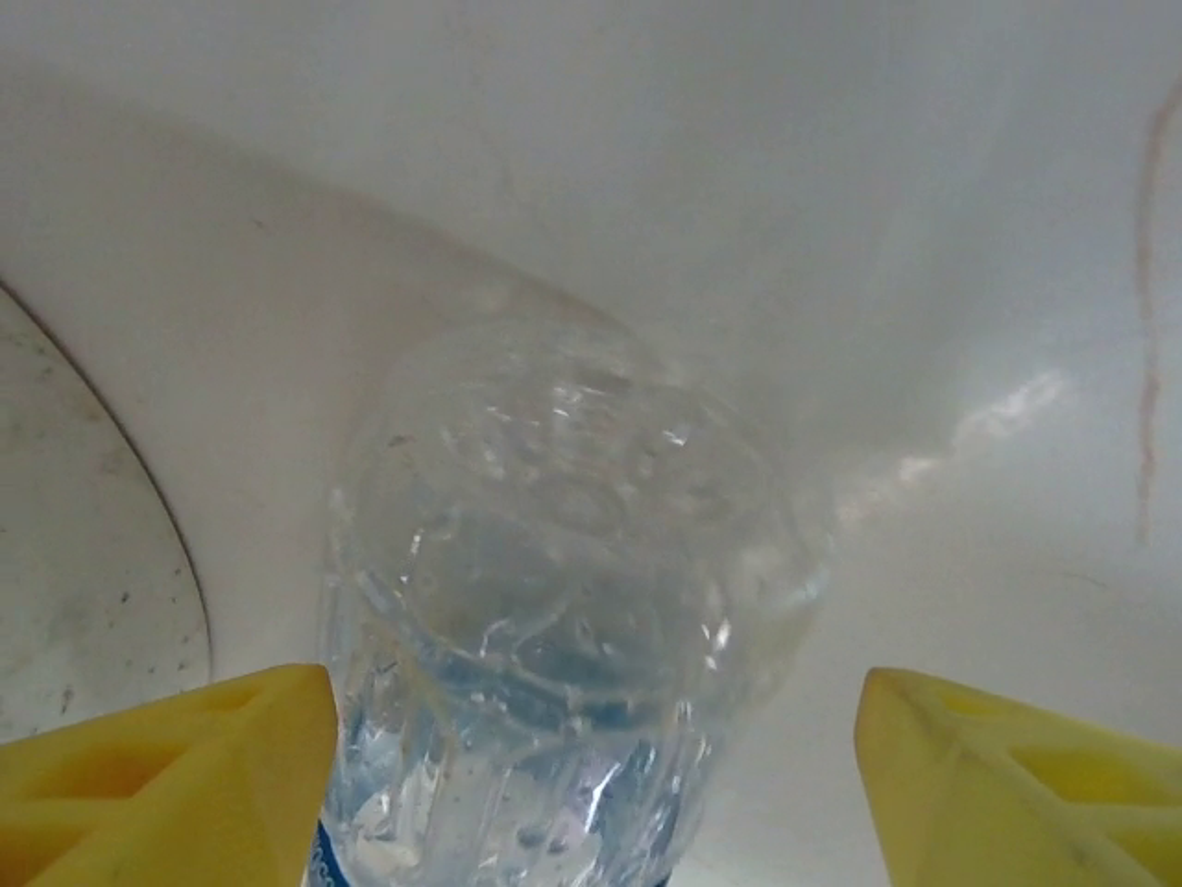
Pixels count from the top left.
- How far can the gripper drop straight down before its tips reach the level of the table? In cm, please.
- About 4.4 cm.
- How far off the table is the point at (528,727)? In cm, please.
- About 2.4 cm.
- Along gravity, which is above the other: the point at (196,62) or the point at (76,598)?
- The point at (76,598).
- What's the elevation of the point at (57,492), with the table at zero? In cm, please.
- About 1.7 cm.
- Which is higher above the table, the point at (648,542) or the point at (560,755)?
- The point at (560,755).
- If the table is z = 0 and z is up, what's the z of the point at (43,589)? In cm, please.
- About 3.0 cm.
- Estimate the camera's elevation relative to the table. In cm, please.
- About 10.7 cm.
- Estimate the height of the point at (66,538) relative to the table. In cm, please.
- About 2.1 cm.
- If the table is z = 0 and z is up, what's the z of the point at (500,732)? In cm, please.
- About 2.6 cm.
